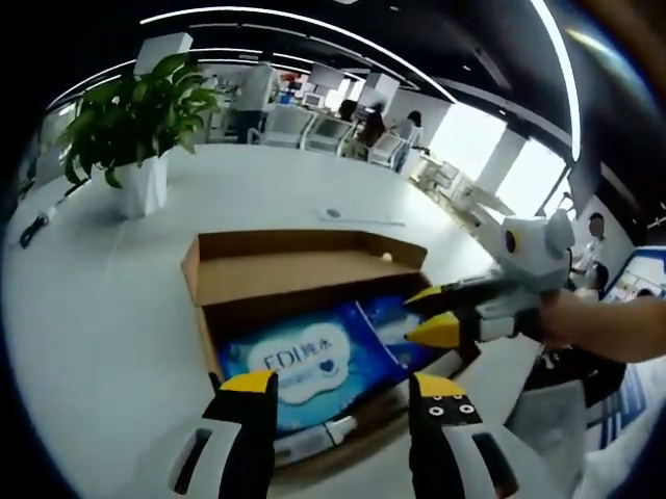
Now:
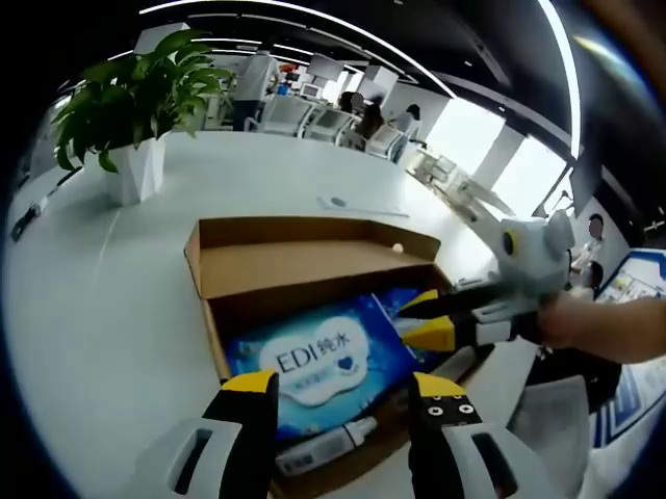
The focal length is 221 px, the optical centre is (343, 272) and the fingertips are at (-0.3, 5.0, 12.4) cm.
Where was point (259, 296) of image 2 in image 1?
[250, 304]
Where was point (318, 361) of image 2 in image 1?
[302, 363]
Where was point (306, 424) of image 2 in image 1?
[288, 421]
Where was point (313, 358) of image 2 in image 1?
[296, 361]
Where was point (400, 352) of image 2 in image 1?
[382, 357]
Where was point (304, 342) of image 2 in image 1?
[289, 346]
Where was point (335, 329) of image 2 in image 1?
[319, 334]
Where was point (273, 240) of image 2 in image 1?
[266, 252]
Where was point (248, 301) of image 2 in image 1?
[239, 308]
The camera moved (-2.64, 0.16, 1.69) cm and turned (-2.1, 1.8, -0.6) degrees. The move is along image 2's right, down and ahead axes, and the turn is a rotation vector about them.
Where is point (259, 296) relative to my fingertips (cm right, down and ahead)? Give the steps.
Match in image 1: (250, 304)
Lens distortion: too large to triangulate
Depth by eye ≈ 17.0 cm
Right of the camera ≈ -6.9 cm
Down from the camera ≈ 2.0 cm
From the fingertips = (right, down, depth) - fingertips = (-6.9, 2.0, 17.0) - (-0.3, 5.0, 12.4) = (-6.6, -3.0, 4.6) cm
Between the fingers? no
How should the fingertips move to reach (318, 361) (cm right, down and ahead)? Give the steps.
Match in image 1: (302, 363)
Lens distortion: too large to triangulate
Depth by eye ≈ 19.1 cm
Right of the camera ≈ -2.3 cm
Down from the camera ≈ 8.2 cm
From the fingertips = (right, down, depth) - fingertips = (-2.3, 8.2, 19.1) - (-0.3, 5.0, 12.4) = (-2.0, 3.2, 6.7) cm
Between the fingers? no
